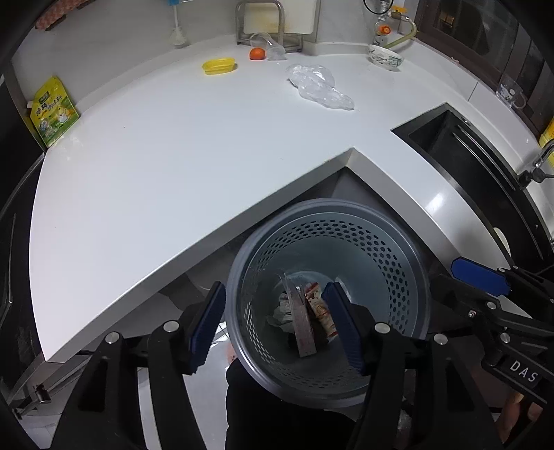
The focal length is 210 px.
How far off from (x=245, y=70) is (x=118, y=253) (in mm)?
411

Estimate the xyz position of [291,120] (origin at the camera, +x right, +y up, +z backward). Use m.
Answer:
(0.019, 0.150, -0.256)

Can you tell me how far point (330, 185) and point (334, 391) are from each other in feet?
0.946

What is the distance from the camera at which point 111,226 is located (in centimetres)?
17.8

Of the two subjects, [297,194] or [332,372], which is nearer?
[297,194]

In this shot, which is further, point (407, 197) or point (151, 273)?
point (407, 197)

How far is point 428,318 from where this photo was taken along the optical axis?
0.211 meters

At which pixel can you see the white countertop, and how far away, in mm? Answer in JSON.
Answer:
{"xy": [180, 145], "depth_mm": 230}

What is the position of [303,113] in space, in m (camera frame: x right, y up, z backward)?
(0.038, 0.169, -0.266)

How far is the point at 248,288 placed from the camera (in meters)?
0.267

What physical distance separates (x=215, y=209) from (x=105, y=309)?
0.486 ft

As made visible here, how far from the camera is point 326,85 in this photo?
0.287m

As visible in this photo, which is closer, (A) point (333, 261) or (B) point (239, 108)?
(B) point (239, 108)

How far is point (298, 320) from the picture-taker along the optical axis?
40.1cm

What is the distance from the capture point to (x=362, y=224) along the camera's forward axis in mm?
290

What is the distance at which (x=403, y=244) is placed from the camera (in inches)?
10.16

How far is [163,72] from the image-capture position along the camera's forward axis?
0.377 m

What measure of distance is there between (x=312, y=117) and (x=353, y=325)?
10.64 inches
